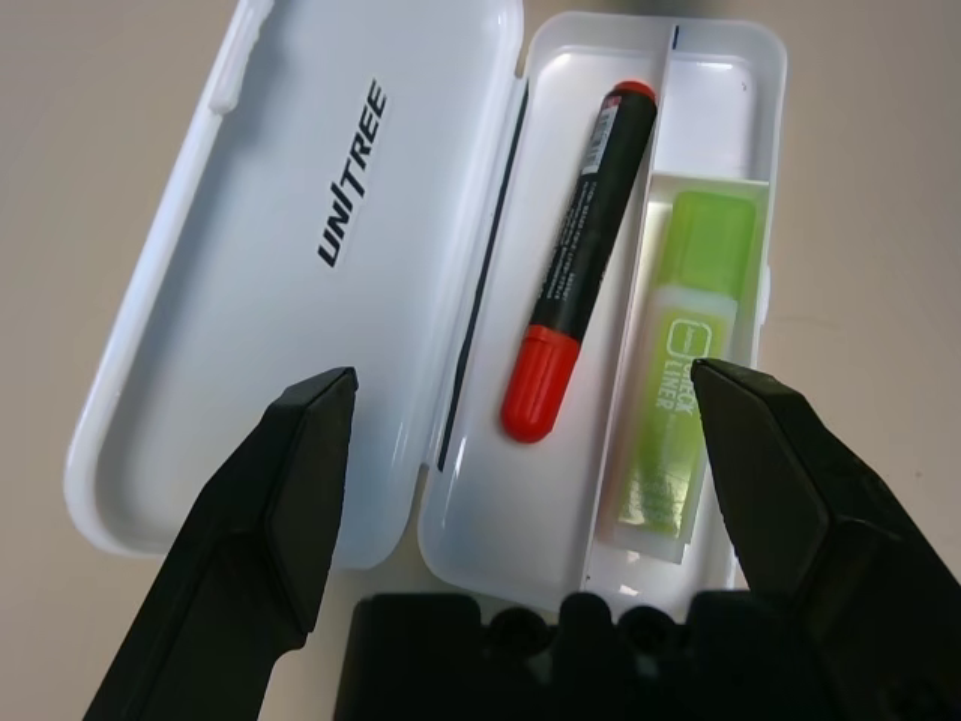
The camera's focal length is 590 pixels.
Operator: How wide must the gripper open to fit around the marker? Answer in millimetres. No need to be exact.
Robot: 16 millimeters
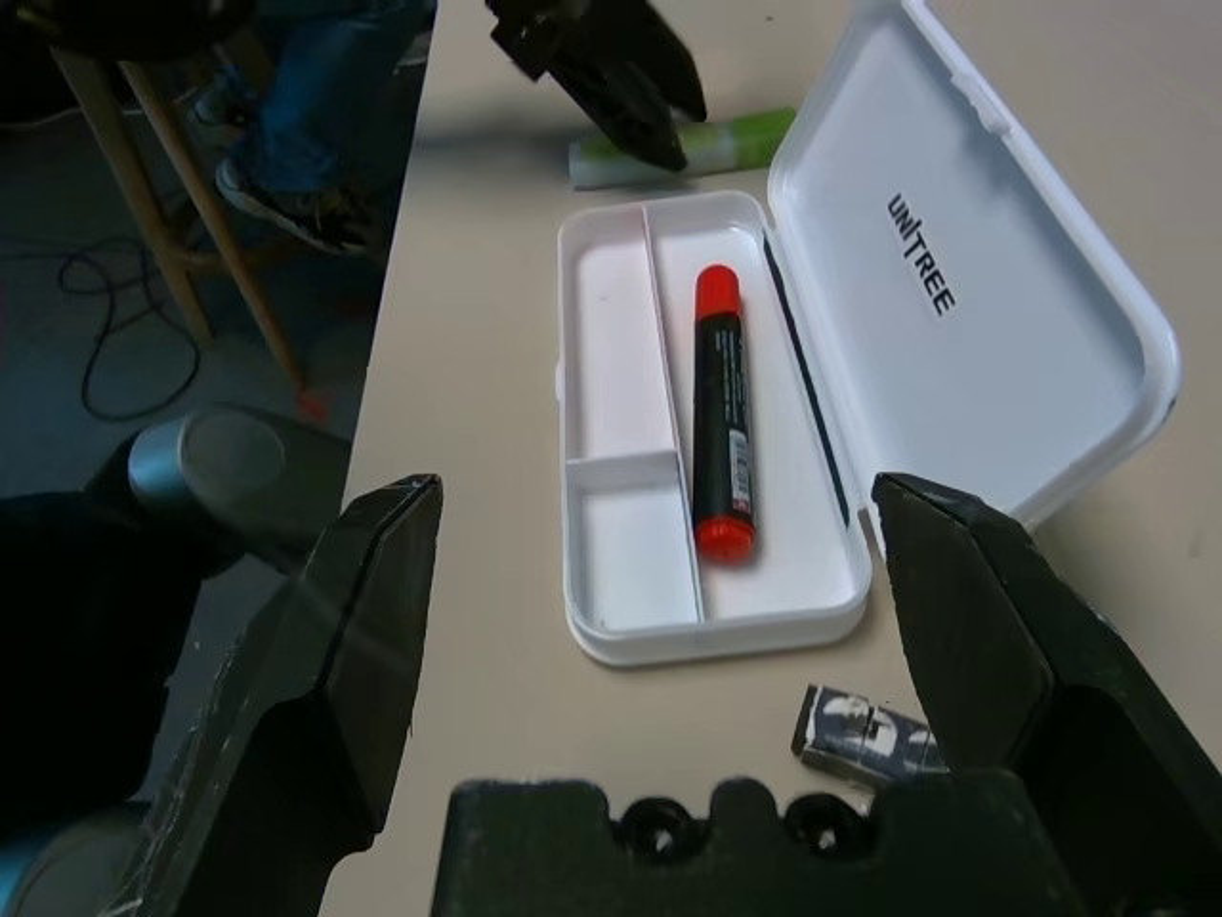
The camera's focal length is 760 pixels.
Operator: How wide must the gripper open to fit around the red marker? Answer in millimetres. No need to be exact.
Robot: 16 millimeters
